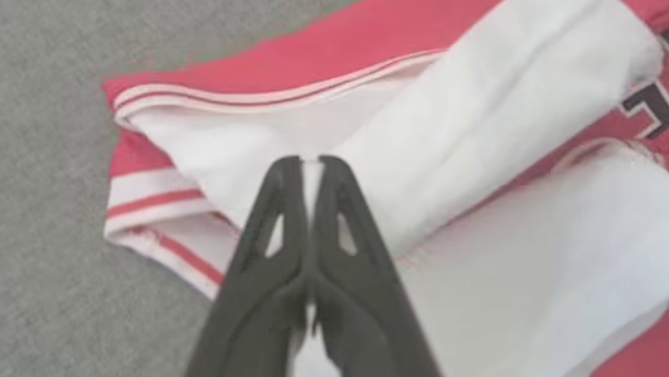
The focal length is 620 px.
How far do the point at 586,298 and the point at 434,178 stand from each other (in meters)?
0.068

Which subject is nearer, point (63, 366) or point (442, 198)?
point (442, 198)

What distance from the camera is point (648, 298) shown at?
16.9 cm

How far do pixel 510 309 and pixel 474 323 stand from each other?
0.011 meters

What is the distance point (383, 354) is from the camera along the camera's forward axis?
2.78 inches

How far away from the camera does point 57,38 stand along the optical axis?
0.208 meters

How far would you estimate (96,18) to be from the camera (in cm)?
21.3

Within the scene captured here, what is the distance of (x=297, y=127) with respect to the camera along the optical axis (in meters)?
0.178

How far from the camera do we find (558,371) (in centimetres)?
17.1

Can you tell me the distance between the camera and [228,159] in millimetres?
165

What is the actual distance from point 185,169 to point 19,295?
0.063 meters

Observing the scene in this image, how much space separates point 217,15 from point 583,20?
126 millimetres

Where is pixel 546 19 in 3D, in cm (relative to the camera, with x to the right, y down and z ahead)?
(5.4, -4.3, 15.5)

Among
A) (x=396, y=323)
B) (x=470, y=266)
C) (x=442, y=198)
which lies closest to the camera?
(x=396, y=323)

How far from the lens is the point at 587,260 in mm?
172

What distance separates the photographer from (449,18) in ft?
0.674

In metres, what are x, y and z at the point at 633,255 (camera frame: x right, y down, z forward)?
(0.080, 0.018, 0.171)

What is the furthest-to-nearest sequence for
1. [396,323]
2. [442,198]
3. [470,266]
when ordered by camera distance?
[470,266]
[442,198]
[396,323]

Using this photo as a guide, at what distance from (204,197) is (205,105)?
0.027 m

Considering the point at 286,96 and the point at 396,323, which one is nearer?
the point at 396,323

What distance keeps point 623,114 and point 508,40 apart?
0.317 ft

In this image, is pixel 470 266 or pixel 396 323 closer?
pixel 396 323

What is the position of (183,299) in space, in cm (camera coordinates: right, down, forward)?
(-4.5, 3.2, 18.4)
